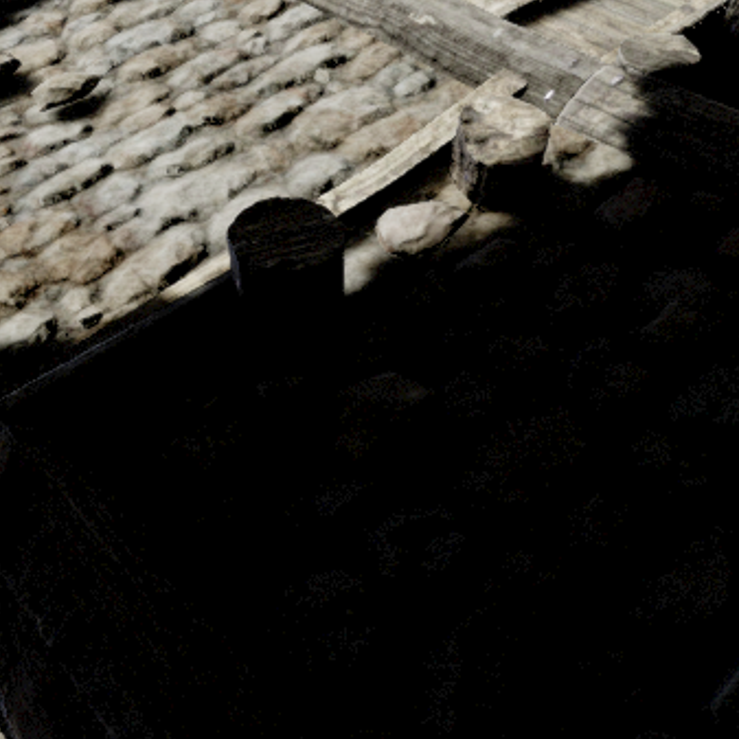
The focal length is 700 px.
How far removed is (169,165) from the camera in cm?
270

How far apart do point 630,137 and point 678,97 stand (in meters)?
0.23

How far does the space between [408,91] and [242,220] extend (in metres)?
1.43

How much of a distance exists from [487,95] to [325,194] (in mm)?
854

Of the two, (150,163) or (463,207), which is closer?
(463,207)

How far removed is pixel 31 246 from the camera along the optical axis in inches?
93.1

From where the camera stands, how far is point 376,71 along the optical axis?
3148 millimetres

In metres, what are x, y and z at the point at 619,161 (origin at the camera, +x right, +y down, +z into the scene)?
(0.90, -0.76, 2.71)

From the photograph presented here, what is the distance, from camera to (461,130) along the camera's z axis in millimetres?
2461

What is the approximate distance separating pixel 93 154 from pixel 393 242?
1310 millimetres

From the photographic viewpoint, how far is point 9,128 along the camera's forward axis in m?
2.88

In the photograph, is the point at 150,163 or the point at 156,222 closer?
the point at 156,222

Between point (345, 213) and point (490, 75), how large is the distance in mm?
1085

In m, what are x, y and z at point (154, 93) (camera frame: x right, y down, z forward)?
(-0.94, -1.20, 3.07)

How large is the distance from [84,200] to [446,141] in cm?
134

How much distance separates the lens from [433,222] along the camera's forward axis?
7.79 feet

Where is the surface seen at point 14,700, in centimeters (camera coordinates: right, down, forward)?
(-75, 69, 137)

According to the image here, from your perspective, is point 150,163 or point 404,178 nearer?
point 404,178

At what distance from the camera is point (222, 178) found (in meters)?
2.64

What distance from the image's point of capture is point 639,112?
108 inches

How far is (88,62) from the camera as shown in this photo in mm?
3251
